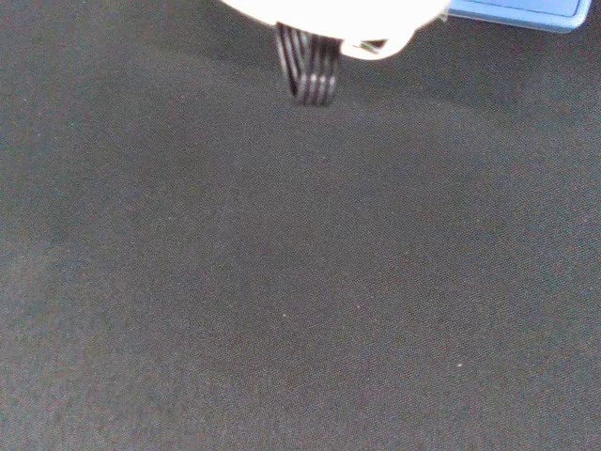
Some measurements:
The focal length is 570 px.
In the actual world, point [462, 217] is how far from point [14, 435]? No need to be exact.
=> Somewhere around 20 cm.
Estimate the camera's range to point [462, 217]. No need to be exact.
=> It's roughly 23 cm from the lens.
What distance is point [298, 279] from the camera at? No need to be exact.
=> Close to 23 cm.
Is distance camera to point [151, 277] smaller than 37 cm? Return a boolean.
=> true
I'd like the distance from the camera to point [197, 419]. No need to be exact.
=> 23 cm.
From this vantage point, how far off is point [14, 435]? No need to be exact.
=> 24 cm, roughly.
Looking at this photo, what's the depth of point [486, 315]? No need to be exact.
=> I'd estimate 22 cm.
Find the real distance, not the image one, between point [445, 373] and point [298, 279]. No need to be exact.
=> About 7 cm.
